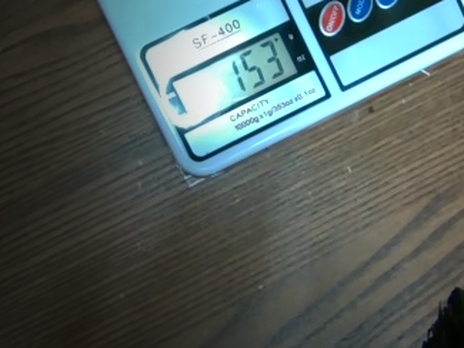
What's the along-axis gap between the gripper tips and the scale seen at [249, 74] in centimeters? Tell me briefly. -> About 13.0 centimetres.
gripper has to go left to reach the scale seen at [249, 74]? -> no
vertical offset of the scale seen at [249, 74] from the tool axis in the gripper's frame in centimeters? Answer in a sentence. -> Jog 1.7 centimetres up.
